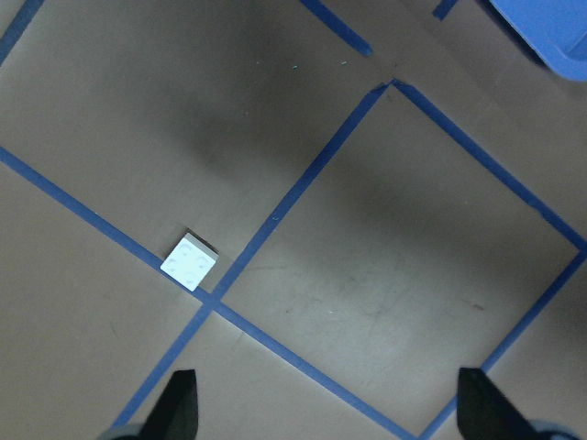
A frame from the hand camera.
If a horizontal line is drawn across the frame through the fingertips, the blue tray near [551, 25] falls above it.
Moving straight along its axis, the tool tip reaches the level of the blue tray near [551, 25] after 19.0 centimetres.
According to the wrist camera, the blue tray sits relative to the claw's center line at 19.2 centimetres up.
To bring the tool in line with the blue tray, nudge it right.
